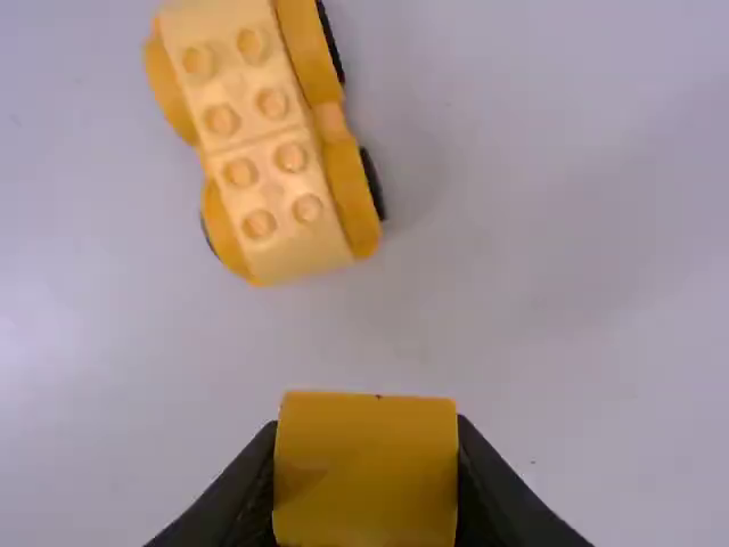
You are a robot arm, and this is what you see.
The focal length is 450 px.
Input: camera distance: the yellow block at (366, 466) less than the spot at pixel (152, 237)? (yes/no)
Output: Yes
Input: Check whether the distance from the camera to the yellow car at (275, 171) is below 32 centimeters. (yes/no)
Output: Yes
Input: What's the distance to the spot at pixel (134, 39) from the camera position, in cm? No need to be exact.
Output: About 16 centimeters
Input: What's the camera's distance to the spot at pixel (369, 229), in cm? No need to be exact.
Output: About 15 centimeters
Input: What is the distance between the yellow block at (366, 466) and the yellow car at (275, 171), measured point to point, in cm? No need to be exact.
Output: About 9 centimeters
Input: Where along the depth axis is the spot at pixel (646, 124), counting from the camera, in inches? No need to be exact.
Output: About 6 inches
